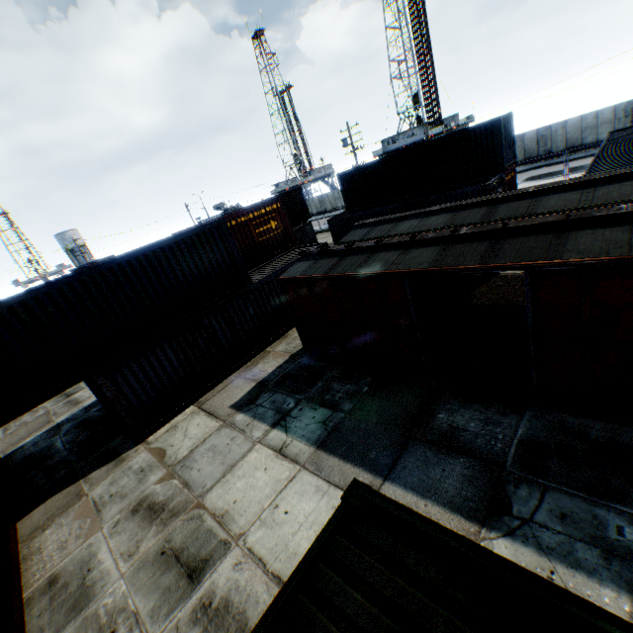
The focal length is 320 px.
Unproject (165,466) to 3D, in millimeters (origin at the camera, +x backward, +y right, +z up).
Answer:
(-9703, -4624, -4594)

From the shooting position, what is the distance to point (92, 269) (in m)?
9.94

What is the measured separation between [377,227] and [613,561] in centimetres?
1119

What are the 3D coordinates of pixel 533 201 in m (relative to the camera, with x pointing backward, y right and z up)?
(-9.17, 6.29, 3.34)

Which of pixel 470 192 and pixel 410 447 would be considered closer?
pixel 410 447

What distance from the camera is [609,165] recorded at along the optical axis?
12.9 meters

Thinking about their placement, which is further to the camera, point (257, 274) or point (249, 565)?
point (257, 274)

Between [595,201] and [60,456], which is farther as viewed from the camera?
[60,456]

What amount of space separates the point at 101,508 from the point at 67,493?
2152 millimetres

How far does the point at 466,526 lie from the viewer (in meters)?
5.62

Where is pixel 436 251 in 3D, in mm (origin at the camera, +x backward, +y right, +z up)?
(-8008, 3040, 1639)

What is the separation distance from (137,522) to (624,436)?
1111cm

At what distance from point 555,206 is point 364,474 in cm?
848

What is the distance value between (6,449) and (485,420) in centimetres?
1952

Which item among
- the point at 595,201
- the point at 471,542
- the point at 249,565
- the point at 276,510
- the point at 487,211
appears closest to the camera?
the point at 471,542

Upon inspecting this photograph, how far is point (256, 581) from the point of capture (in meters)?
5.95

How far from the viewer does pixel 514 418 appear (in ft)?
23.8

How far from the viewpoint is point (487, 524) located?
5547 mm

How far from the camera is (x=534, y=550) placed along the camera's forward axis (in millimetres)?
5020

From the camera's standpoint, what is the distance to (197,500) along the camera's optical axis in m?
8.10

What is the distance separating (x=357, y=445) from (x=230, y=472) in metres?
3.55

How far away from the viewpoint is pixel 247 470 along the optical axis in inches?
334

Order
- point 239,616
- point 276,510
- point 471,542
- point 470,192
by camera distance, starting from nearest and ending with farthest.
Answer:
1. point 471,542
2. point 239,616
3. point 276,510
4. point 470,192
